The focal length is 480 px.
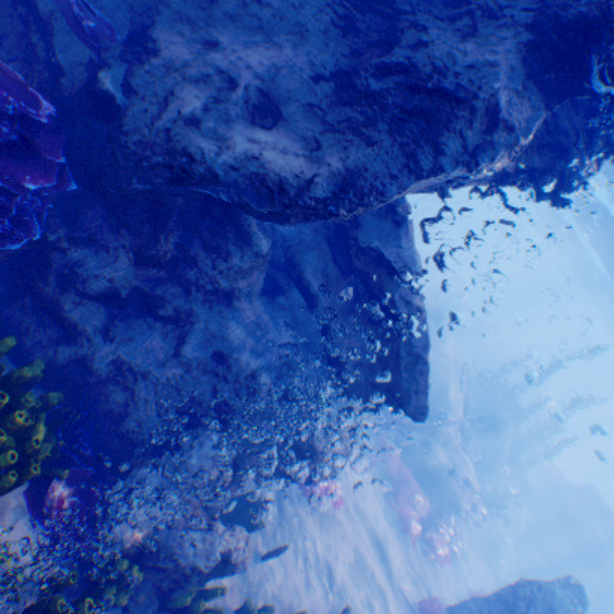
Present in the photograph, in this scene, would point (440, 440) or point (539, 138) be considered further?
point (440, 440)

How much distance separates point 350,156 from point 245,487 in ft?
22.3

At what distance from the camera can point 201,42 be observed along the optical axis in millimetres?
5736

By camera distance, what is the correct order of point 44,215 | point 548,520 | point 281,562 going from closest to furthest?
point 44,215
point 281,562
point 548,520

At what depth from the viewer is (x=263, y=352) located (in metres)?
7.17

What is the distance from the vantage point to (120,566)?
223 inches

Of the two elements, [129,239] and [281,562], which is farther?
[281,562]

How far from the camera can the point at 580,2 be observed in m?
4.57

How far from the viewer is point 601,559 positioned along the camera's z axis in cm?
2825

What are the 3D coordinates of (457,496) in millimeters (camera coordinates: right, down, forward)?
(5842, 7109, 19251)

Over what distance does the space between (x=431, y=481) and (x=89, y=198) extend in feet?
56.1

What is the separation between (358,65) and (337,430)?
529cm

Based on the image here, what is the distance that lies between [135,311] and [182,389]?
47.9 inches

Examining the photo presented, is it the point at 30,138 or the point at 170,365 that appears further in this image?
the point at 170,365

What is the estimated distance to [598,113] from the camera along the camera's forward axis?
6157 mm

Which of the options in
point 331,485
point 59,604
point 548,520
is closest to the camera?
point 59,604

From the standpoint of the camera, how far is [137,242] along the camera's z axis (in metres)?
6.19

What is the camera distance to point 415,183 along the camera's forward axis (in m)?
5.64

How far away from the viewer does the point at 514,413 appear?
2902 centimetres

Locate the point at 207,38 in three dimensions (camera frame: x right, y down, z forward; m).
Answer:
(-1.25, -3.40, 5.75)

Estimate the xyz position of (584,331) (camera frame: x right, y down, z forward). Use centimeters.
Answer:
(4383, 352, 7380)

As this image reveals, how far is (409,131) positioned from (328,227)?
2849 millimetres

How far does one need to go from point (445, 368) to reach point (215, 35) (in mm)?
19151
